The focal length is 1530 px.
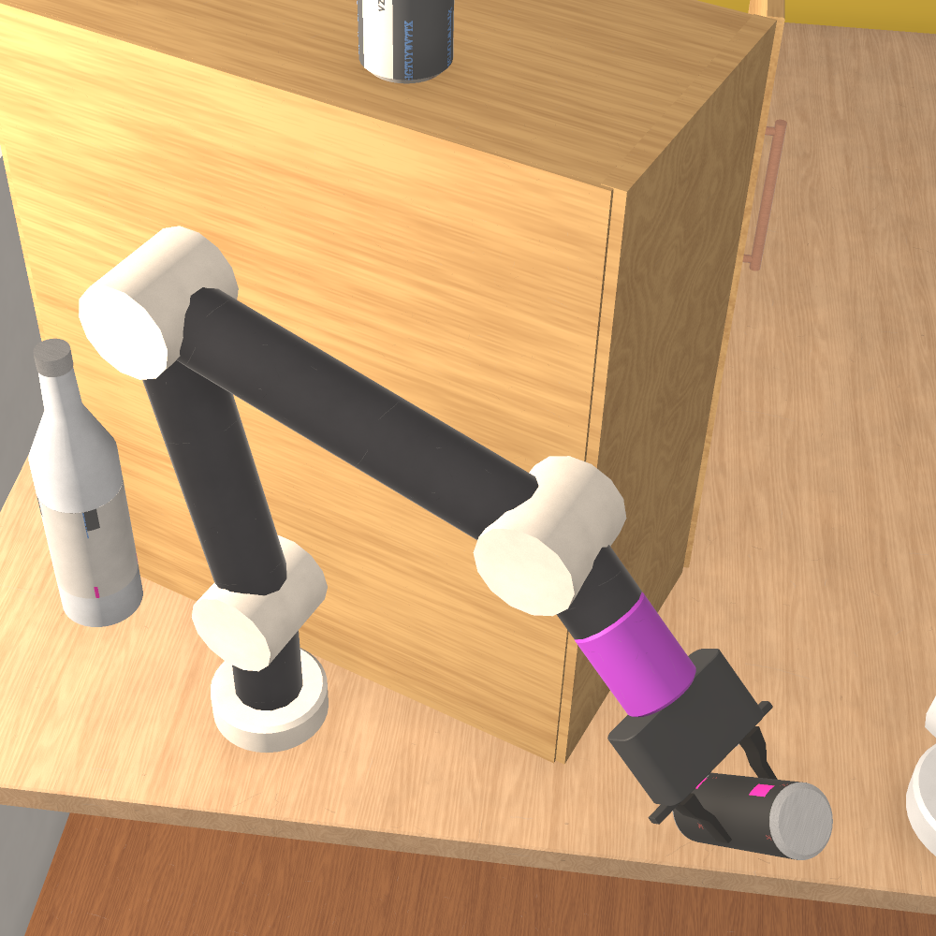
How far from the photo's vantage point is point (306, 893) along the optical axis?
2.219 m

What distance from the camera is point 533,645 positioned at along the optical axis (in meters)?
1.248

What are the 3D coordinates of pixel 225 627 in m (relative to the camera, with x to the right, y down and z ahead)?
(-0.197, 0.130, 1.245)

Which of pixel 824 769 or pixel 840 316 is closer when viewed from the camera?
pixel 824 769

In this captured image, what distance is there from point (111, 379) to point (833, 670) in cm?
70.3

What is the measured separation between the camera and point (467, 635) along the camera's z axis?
4.213 feet

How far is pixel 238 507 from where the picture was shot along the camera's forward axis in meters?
1.183

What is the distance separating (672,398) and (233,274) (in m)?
0.362

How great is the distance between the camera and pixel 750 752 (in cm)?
112.9

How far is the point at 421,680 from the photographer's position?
1357mm

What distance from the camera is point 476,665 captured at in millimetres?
1304

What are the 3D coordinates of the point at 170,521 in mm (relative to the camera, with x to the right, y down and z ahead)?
(-272, 49, 1402)

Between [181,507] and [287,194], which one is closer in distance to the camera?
[287,194]

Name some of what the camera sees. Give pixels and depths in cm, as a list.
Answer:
- bottle (81,499): 132.6 cm

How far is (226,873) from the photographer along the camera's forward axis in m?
2.240

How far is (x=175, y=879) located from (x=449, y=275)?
57.11 inches

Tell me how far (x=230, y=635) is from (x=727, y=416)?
67.2 centimetres

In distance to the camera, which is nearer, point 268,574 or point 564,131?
point 564,131
